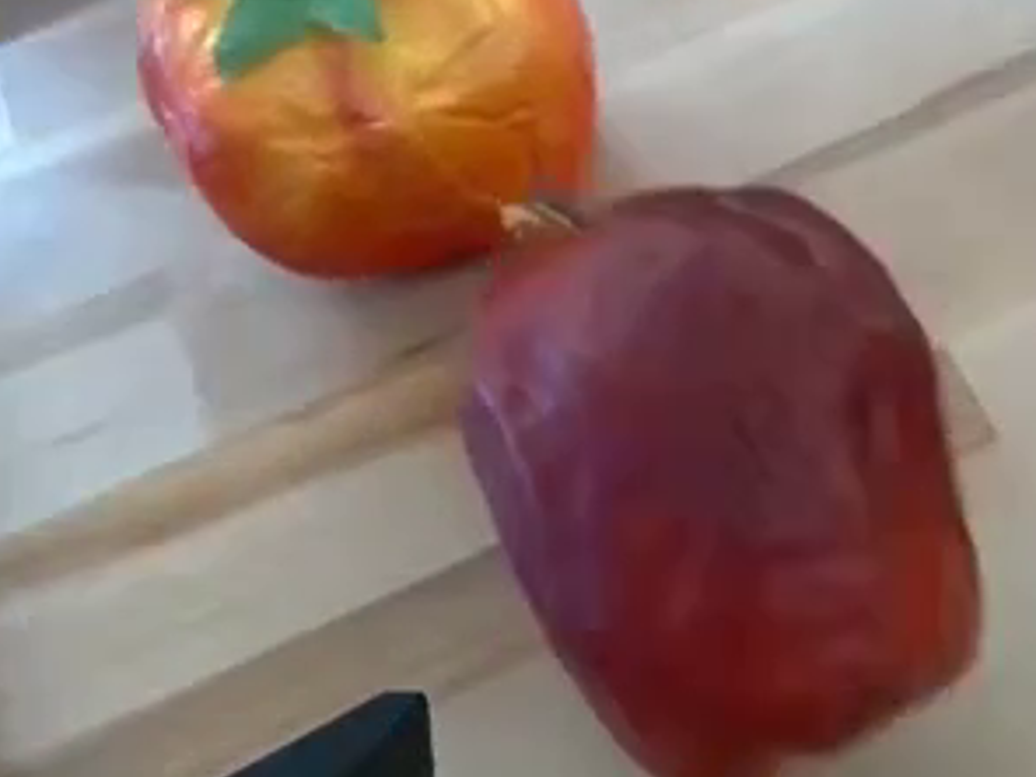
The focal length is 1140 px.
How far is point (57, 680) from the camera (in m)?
0.207
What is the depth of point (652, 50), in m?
0.238
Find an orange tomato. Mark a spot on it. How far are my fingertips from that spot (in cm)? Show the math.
Where the fingertips would meet: pixel (783, 741), depth ~ 11.0 cm
Orange tomato: pixel (365, 78), depth ~ 18.2 cm
Forward = object depth - fingertip depth = 18.2 - 11.0 = 7.2 cm
Right of the fingertips ~ -6.1 cm
Down from the fingertips ~ -9.4 cm
Distance = sqrt(forward**2 + right**2 + down**2) = sqrt(7.2**2 + (-6.1)**2 + (-9.4)**2) = 13.3 cm
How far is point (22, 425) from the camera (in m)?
0.223
